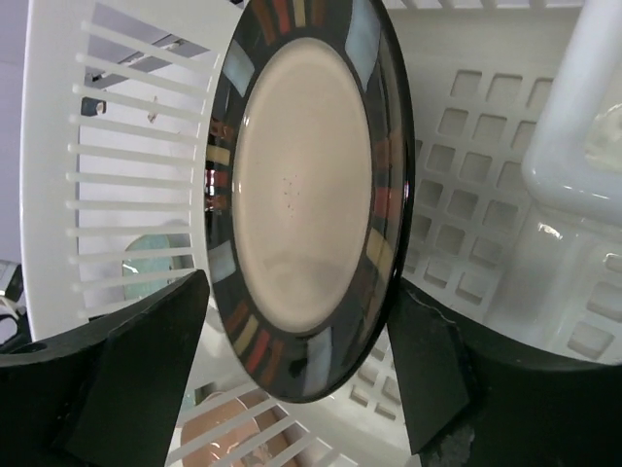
Which is further off, the spot at (14,188) or the spot at (74,319)? Tell me briefly.
Answer: The spot at (14,188) is the more distant one.
Which is further off, the bin at (58,145) or the black plate at (300,185)? Tell me briefly.
Answer: The bin is the more distant one.
Which is further off, the spot at (130,350) or the spot at (234,396)? Tell me briefly.
Answer: The spot at (234,396) is the more distant one.
Which is further off, the spot at (157,240) or the spot at (539,100)? Tell me briefly.
Answer: The spot at (157,240) is the more distant one.
What distance separates the spot at (333,445) from the camera in centimetres? A rough figure will do. Tell me briefly.
Answer: It's 26 centimetres away.
So how far is the bin at (58,145) from the spot at (539,100) in centimetres? A rough figure will do. Tell me briefly.
Answer: Roughly 32 centimetres.
The black plate at (300,185) and the spot at (74,319): distance in centimetres? A rough figure will do. Tell me briefly.
Answer: The distance is about 21 centimetres.
